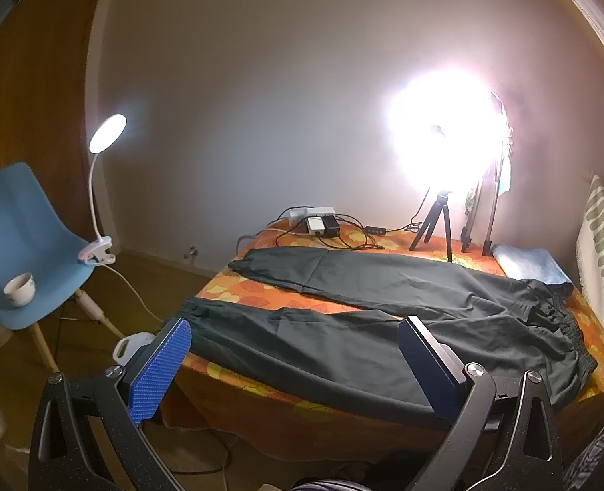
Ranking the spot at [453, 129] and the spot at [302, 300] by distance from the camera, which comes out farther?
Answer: spot at [453, 129]
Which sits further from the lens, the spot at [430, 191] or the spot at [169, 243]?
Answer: spot at [169, 243]
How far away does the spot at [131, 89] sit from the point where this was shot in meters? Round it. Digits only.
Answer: 0.78
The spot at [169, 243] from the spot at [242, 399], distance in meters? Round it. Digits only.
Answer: 1.05
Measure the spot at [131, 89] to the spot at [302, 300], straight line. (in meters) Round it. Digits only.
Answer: 1.20
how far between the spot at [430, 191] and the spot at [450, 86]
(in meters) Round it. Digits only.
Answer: 0.34
